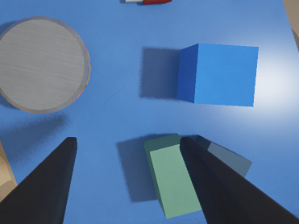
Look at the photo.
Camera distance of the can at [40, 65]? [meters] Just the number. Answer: 0.201
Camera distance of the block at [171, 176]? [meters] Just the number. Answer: 0.235
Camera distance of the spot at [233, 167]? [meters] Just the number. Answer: 0.248
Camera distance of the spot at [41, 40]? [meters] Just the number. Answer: 0.198
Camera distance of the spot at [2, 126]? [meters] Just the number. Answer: 0.234
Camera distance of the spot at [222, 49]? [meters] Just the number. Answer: 0.214
